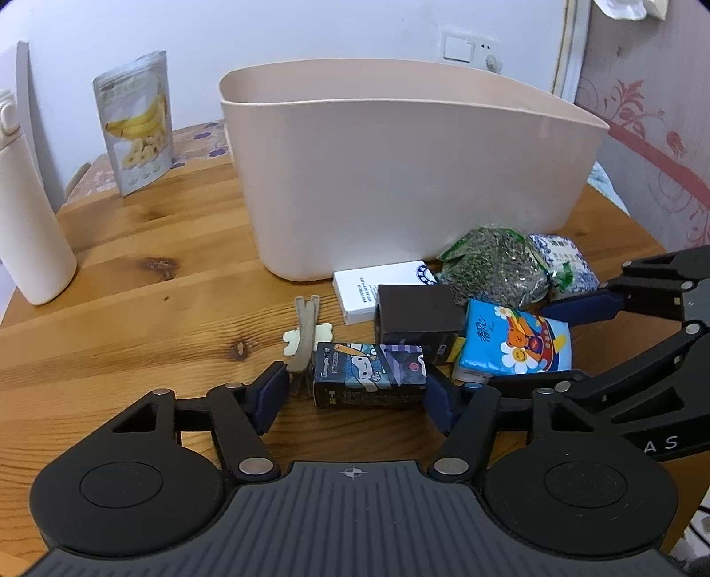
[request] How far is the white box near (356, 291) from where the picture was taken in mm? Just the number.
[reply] 193
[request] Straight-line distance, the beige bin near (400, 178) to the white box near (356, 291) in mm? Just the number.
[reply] 69
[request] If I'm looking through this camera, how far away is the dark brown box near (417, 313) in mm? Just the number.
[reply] 159
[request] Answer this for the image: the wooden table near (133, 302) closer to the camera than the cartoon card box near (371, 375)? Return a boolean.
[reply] false
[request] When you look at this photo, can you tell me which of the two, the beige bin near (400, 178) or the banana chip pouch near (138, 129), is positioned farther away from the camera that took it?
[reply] banana chip pouch
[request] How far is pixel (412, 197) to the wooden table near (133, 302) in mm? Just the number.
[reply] 201
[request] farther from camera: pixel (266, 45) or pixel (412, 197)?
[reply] pixel (266, 45)
